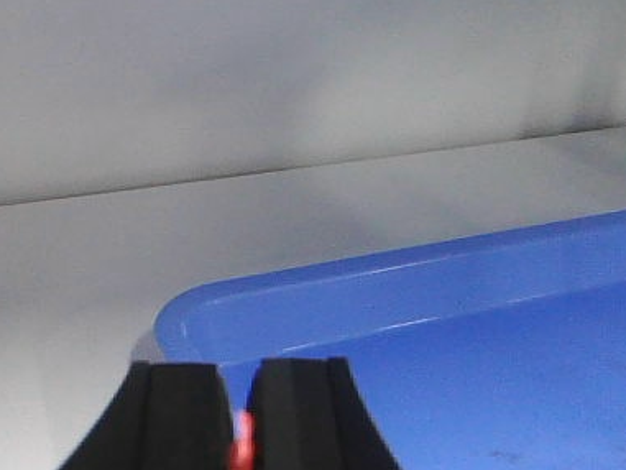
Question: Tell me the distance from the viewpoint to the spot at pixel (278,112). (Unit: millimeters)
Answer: 555 millimeters

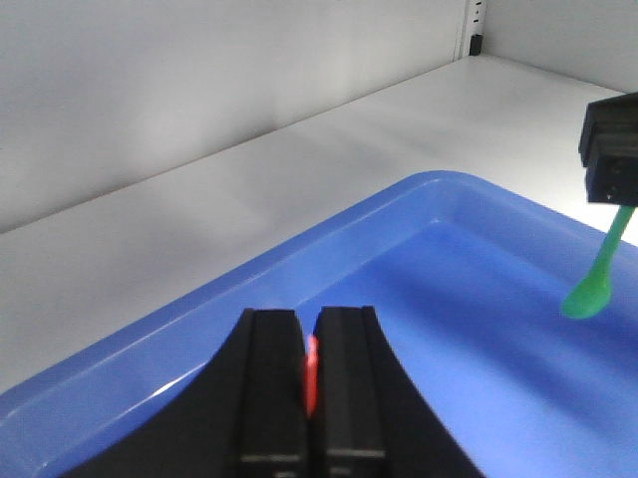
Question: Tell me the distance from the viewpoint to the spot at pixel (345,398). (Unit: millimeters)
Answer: 83 millimeters

